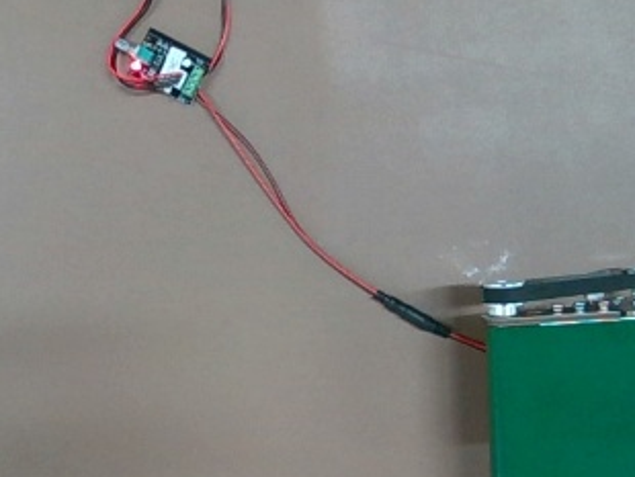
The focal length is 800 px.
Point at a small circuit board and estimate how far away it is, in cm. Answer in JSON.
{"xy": [164, 62], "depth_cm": 54.9}
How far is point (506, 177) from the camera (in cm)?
55.5
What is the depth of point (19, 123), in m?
0.572
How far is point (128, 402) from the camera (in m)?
0.595
